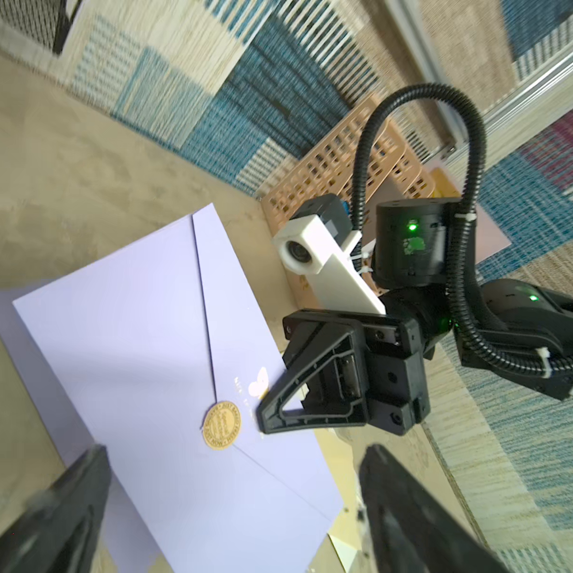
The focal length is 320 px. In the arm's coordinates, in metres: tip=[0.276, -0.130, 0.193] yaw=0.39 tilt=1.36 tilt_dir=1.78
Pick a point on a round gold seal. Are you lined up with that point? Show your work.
Round gold seal: at (221, 420)
Spot straight below the gripper: (40, 551)
Gap right in the picture ≈ 0.046 m
Gap up in the picture ≈ 0.049 m
Picture right, in the arm's axes = (cos(yaw), sin(yaw)) = (cos(0.39), sin(0.39)) = (0.925, 0.380)
Picture up, in the arm's axes = (-sin(yaw), cos(yaw)) = (-0.380, 0.925)
Move = gap right × picture right + gap up × picture up = 0.046 × (0.925, 0.380) + 0.049 × (-0.380, 0.925) = (0.024, 0.063) m
New position = tip + move = (0.276, -0.130) + (0.024, 0.063) = (0.300, -0.067) m
Length of the move = √(0.024² + 0.063²) = 0.067 m
Lined up (within 0.02 m)? 0.067 ≥ 0.02, so no
